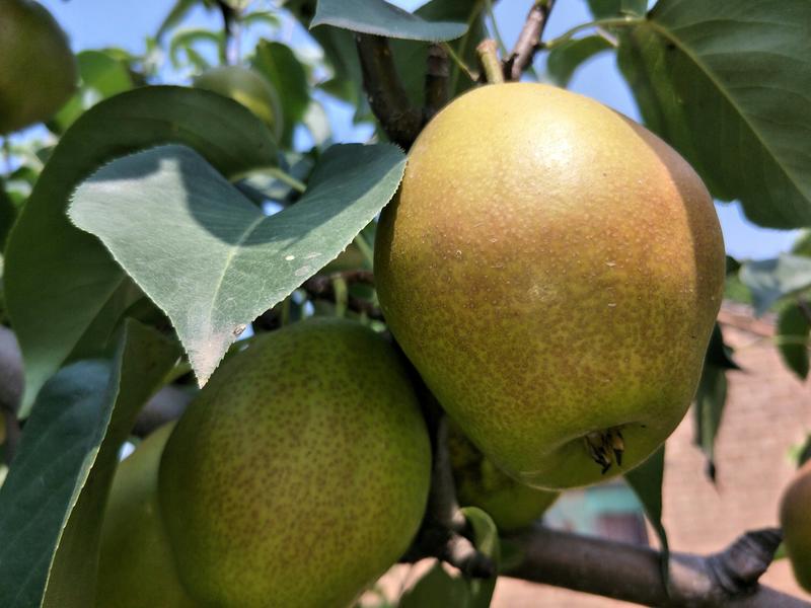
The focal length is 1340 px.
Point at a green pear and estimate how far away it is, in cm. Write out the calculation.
Position in the image: (550, 281)
Edge pixels: (496, 86), (608, 475)
Span in the image = √((608 - 496)² + (475 - 86)²) = 405 px
Physical span ≈ 8.6 cm
Distance = focal length · physical span / span in the image = 1340 · 8.6 / 405 = 28.5 cm
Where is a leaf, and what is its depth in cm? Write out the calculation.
Position in the image: (227, 235)
Edge pixels: (112, 250), (391, 196)
Span in the image = √((391 - 112)² + (250 - 196)²) = 284 px
Physical span ≈ 5.9 cm
Distance = focal length · physical span / span in the image = 1340 · 5.9 / 284 = 27.8 cm
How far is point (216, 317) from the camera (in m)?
0.254
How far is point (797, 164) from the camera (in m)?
0.362
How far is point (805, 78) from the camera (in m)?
0.350
